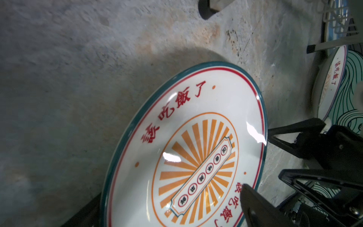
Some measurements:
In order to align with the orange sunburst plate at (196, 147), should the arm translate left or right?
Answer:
right
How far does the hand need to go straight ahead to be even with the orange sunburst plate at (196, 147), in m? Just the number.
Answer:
0.040
